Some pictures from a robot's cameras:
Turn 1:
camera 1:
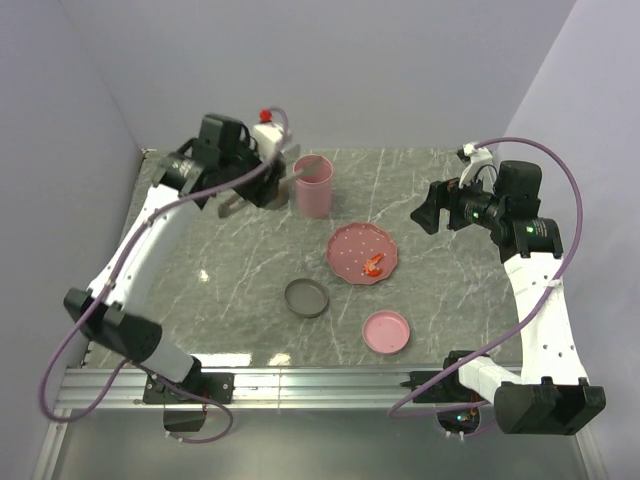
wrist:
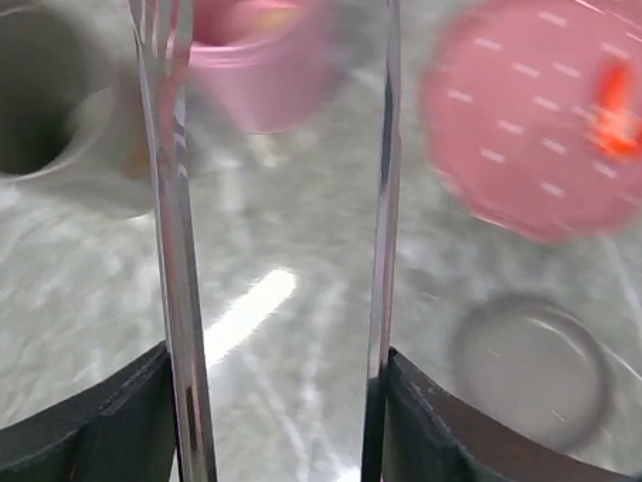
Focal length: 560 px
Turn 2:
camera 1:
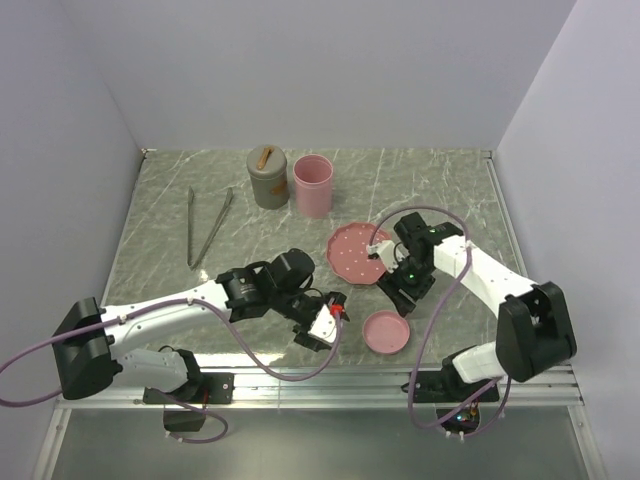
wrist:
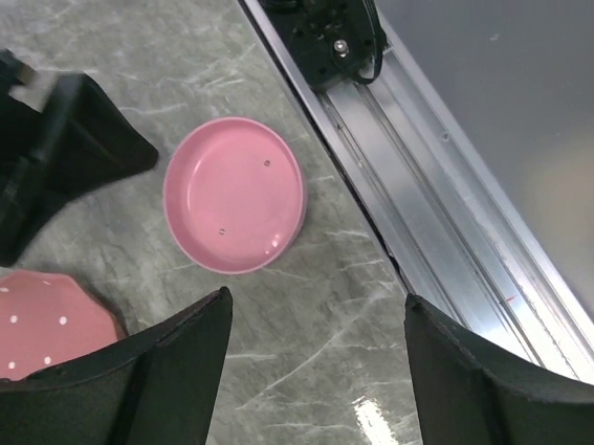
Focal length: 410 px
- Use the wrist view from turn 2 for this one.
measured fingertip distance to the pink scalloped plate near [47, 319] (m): 0.300
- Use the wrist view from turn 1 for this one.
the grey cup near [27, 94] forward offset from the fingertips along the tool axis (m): 0.255
